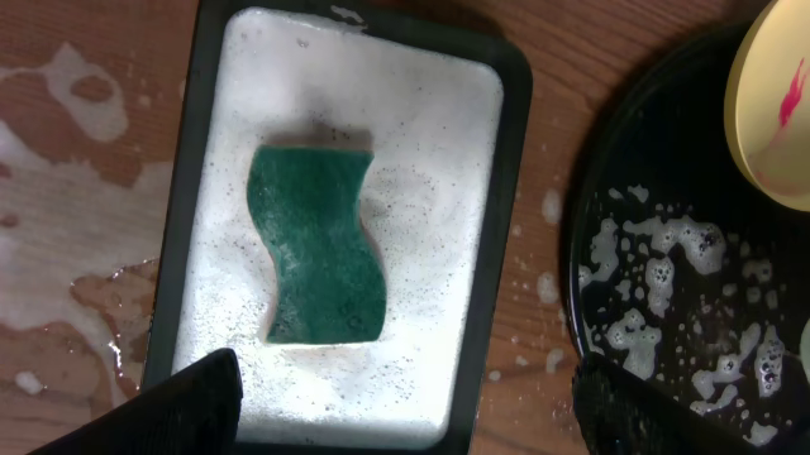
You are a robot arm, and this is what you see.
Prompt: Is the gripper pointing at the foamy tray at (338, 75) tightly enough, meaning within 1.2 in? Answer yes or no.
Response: no

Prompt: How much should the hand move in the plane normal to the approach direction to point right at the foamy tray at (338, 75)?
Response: 1.7 in left / 1.8 in up

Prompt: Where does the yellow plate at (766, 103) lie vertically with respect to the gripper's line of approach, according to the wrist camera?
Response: 0.9 in up

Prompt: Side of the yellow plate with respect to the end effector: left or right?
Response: right

